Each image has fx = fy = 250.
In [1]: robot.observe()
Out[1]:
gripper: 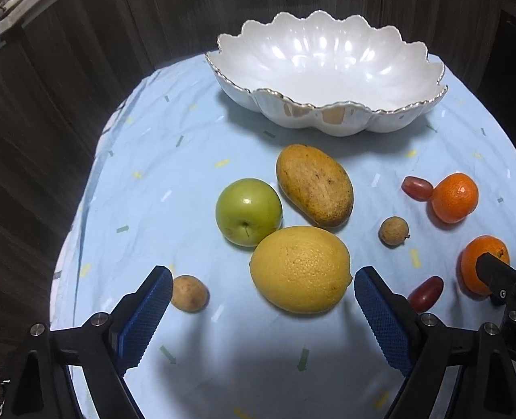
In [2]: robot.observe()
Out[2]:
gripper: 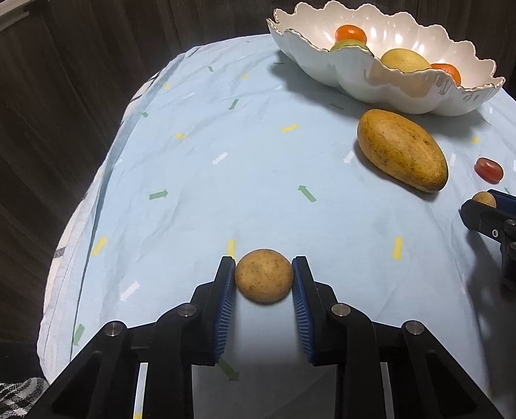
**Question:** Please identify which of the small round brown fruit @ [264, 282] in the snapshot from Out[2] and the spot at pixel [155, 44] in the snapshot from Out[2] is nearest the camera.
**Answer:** the small round brown fruit @ [264, 282] in the snapshot from Out[2]

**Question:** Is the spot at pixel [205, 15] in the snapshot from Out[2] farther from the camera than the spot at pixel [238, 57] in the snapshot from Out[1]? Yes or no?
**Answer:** yes

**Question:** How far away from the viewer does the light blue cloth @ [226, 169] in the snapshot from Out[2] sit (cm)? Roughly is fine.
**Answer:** 17 cm

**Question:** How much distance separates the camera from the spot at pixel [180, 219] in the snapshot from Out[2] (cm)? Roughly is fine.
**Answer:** 15 cm

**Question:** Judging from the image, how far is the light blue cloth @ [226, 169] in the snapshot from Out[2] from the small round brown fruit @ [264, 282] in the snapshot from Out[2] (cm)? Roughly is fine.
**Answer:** 9 cm

